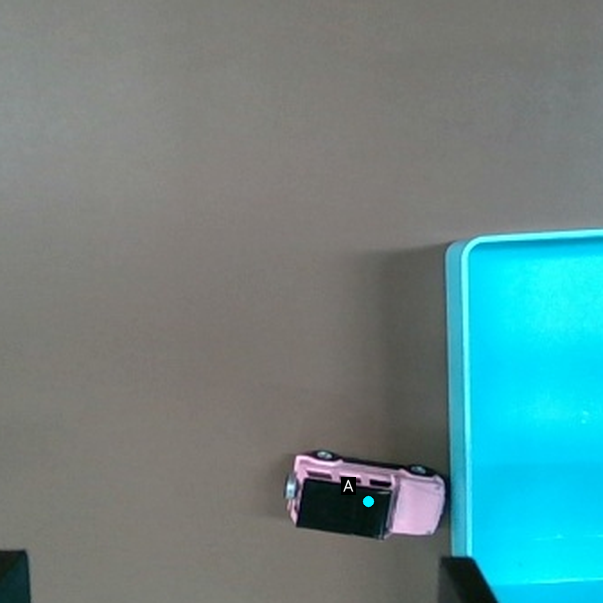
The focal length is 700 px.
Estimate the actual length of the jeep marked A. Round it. A ruler laid along the jeep marked A would read about 5 inches.
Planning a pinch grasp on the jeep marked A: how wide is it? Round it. Side to side, the width of the jeep marked A is about 2 inches.
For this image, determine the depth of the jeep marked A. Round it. In this image, the depth of the jeep marked A is roughly 21 inches.
